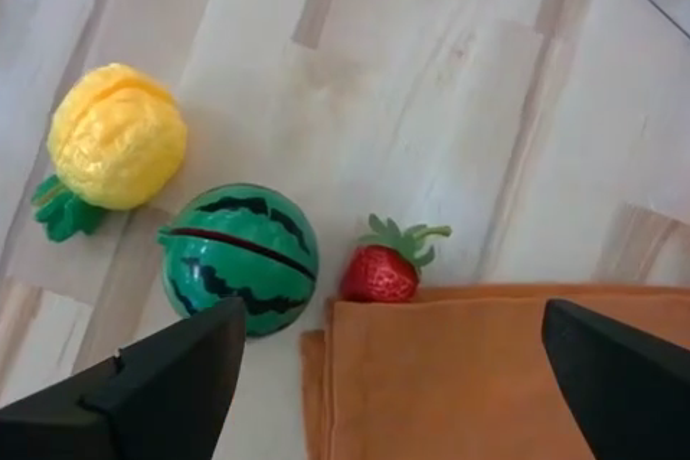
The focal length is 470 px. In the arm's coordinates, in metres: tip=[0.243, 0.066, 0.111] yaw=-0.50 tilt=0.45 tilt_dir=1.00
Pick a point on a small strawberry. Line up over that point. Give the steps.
Small strawberry: pixel (381, 280)
Going straight down, the gripper lands at: (372, 302)
Gap right in the image ≈ 0.003 m
Gap up in the image ≈ 0.009 m
Image right, in the arm's axes = (cos(yaw), sin(yaw)) = (cos(-0.50), sin(-0.50)) = (0.878, -0.479)
Image up, in the arm's axes = (-sin(yaw), cos(yaw)) = (0.479, 0.878)
Move = gap right * image right + gap up * image up = 0.003 * (0.878, -0.479) + 0.009 * (0.479, 0.878) = (0.007, 0.006) m
Target = tip + move = (0.243, 0.066) + (0.007, 0.006) = (0.250, 0.072) m
Distance to move = sqrt(0.007^2 + 0.006^2) = 0.009 m
Lined up already (within 0.02 m)? 0.009 < 0.02, so yes
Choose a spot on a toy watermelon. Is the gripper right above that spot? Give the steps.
Toy watermelon: pixel (239, 241)
Going straight down, the gripper lands at: (372, 302)
Gap right in the image ≈ -0.050 m
Gap up in the image ≈ 0.023 m
Image right, in the arm's axes = (cos(yaw), sin(yaw)) = (cos(-0.50), sin(-0.50)) = (0.878, -0.479)
Image up, in the arm's axes = (-sin(yaw), cos(yaw)) = (0.479, 0.878)
Move = gap right * image right + gap up * image up = -0.050 * (0.878, -0.479) + 0.023 * (0.479, 0.878) = (-0.033, 0.044) m
Target = tip + move = (0.243, 0.066) + (-0.033, 0.044) = (0.210, 0.110) m
Distance to move = sqrt((-0.033)^2 + 0.044^2) = 0.055 m
Lined up (within 0.02 m)? 0.055 >= 0.02, so no
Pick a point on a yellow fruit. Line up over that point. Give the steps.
Yellow fruit: pixel (117, 133)
Going straight down, the gripper lands at: (372, 302)
Gap right in the image ≈ -0.098 m
Gap up in the image ≈ 0.065 m
Image right, in the arm's axes = (cos(yaw), sin(yaw)) = (cos(-0.50), sin(-0.50)) = (0.878, -0.479)
Image up, in the arm's axes = (-sin(yaw), cos(yaw)) = (0.479, 0.878)
Move = gap right * image right + gap up * image up = -0.098 * (0.878, -0.479) + 0.065 * (0.479, 0.878) = (-0.055, 0.104) m
Target = tip + move = (0.243, 0.066) + (-0.055, 0.104) = (0.188, 0.170) m
Distance to move = sqrt((-0.055)^2 + 0.104^2) = 0.118 m
Lined up already (within 0.02 m)? 0.118 >= 0.02, so no
